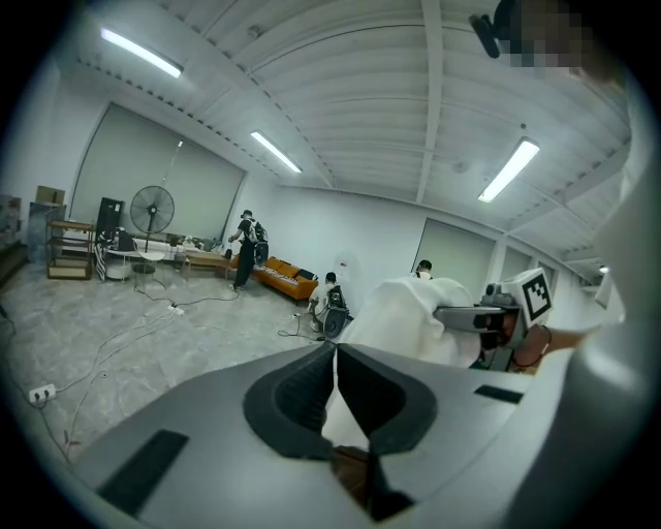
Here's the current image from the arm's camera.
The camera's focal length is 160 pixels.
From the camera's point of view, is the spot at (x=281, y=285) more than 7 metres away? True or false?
false

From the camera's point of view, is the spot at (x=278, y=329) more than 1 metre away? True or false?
true

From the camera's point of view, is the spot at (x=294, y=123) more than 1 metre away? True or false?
true

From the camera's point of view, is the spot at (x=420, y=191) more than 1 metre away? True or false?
true

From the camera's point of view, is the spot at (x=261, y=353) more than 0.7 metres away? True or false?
true

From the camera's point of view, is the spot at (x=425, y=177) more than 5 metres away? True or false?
false

